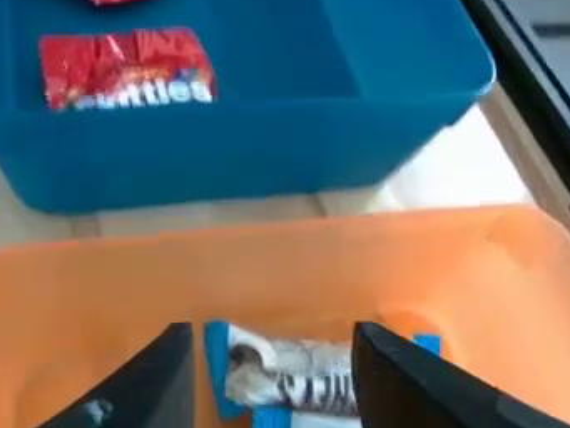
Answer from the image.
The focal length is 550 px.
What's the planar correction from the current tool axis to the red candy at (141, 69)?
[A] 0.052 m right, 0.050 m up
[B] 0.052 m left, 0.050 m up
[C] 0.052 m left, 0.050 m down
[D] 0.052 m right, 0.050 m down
[B] 0.052 m left, 0.050 m up
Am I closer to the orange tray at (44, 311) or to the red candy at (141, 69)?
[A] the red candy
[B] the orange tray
[B] the orange tray
